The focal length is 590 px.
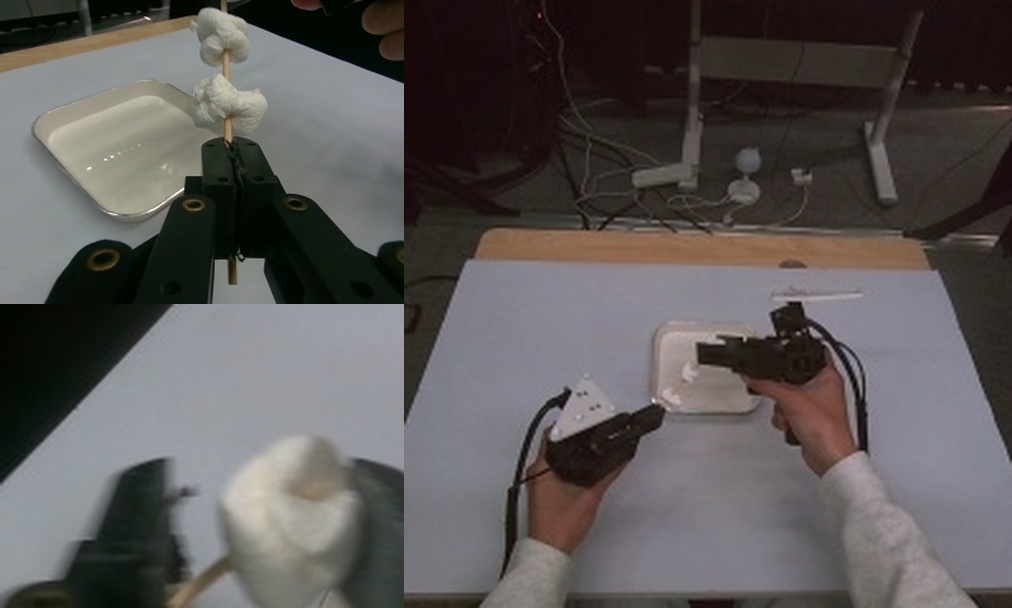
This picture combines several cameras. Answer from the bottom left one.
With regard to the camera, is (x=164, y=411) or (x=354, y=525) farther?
(x=164, y=411)

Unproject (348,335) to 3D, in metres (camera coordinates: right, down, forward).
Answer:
(0.090, -0.074, 0.366)

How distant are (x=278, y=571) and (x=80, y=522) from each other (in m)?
0.322

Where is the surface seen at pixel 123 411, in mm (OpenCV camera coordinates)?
(-61, -34, 457)

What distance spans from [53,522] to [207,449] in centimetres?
12.9

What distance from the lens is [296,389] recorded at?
361mm

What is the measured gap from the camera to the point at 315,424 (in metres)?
0.334

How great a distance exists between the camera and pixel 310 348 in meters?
0.380

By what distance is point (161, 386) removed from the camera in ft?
1.475

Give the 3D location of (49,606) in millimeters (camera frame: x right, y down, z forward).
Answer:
(-18, 18, 69)

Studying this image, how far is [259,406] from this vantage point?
0.372 meters

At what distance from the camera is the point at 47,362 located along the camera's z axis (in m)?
0.949

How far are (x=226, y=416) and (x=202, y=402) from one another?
0.030m

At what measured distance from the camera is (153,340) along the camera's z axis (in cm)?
50.5

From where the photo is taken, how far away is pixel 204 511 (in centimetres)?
33.9

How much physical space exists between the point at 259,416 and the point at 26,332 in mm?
657

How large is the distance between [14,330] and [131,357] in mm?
479

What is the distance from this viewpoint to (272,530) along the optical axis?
3.62 inches

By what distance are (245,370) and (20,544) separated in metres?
0.202
